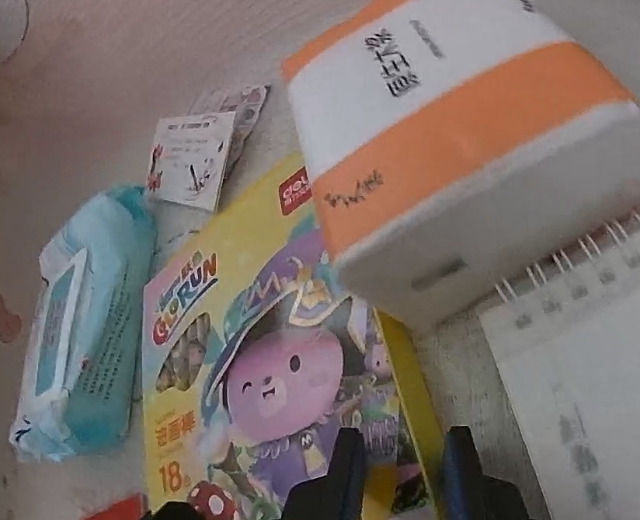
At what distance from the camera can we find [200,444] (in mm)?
168

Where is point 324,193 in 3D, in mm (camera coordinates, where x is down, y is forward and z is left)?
(-18, 125, -1)

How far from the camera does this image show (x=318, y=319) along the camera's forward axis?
15.3 centimetres

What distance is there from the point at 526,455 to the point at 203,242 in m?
0.17

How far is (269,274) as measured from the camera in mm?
178

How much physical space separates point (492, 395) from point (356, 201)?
64 mm

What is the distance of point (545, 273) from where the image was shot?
0.12 metres

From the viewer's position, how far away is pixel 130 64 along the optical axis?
35.4 centimetres

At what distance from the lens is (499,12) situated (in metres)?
0.12

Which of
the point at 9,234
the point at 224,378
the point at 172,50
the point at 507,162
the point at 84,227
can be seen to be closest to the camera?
the point at 507,162

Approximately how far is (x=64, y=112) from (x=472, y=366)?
459 millimetres

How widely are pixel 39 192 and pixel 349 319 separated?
473mm

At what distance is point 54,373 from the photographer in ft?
0.77

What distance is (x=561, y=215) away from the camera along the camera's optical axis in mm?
106

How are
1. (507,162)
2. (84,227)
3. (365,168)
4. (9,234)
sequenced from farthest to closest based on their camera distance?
(9,234) > (84,227) > (365,168) > (507,162)

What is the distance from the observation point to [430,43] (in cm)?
12.5

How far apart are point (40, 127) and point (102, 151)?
9.4 centimetres

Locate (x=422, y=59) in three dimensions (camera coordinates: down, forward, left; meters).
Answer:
(-0.057, 0.123, -0.026)

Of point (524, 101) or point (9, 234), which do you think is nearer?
point (524, 101)

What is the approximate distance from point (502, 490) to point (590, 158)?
76mm

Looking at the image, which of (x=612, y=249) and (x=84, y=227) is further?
(x=84, y=227)

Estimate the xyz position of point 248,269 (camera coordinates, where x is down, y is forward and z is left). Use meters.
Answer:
(0.003, 0.189, 0.029)

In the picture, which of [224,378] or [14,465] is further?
[14,465]
